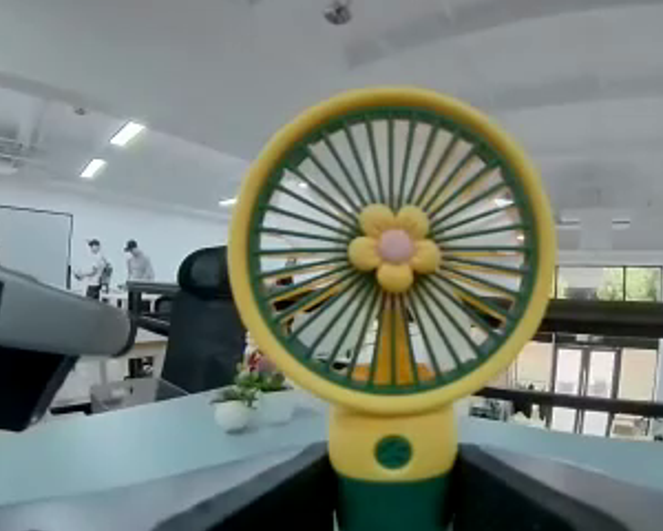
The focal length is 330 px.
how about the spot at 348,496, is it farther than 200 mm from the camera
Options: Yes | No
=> No
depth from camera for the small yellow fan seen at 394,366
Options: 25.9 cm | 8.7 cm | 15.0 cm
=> 8.7 cm
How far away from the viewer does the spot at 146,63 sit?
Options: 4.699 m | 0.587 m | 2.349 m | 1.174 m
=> 2.349 m
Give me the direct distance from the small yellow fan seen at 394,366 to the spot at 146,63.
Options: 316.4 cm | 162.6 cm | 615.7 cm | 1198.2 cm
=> 316.4 cm
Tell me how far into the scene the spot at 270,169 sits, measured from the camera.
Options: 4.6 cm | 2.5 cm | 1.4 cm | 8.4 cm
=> 8.4 cm
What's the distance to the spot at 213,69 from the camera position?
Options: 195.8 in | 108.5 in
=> 108.5 in
